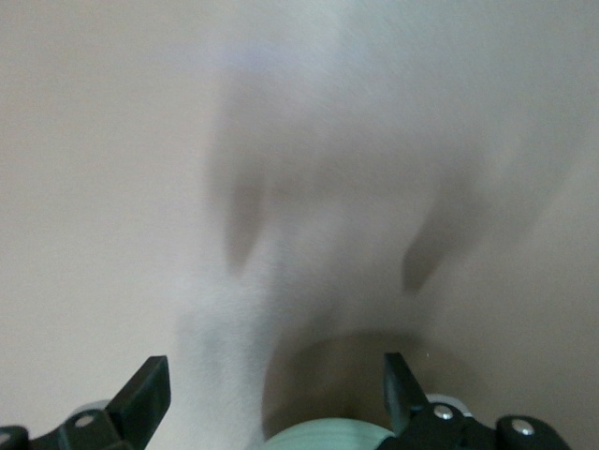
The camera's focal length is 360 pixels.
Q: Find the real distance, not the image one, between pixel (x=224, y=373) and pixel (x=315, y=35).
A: The distance is about 19.1 cm.
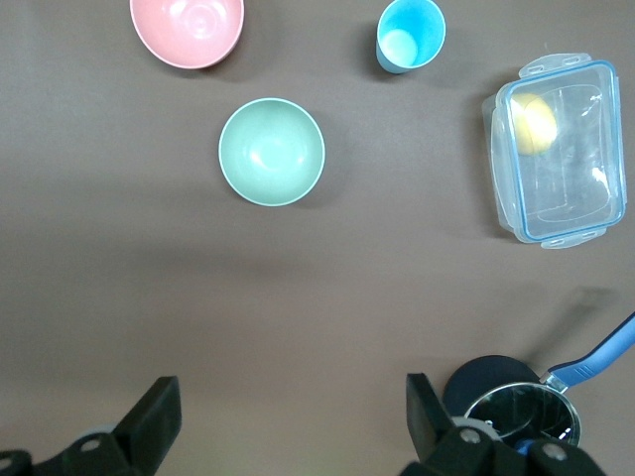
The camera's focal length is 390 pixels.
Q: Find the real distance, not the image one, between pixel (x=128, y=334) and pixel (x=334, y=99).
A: The distance is about 47.4 cm.
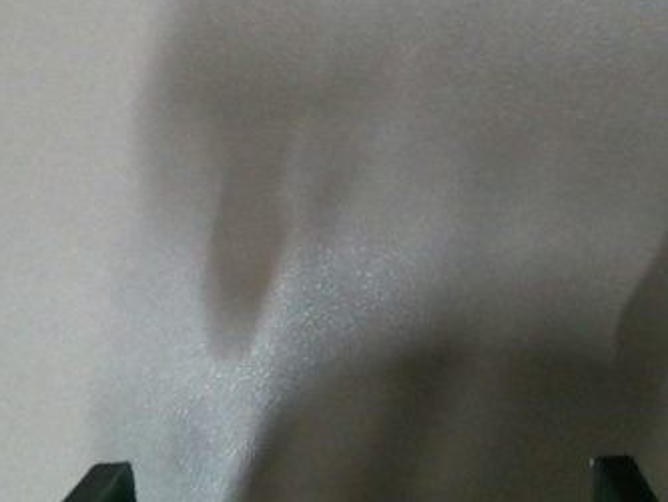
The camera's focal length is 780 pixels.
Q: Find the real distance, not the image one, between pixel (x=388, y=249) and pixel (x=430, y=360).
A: The distance is about 2.8 cm.
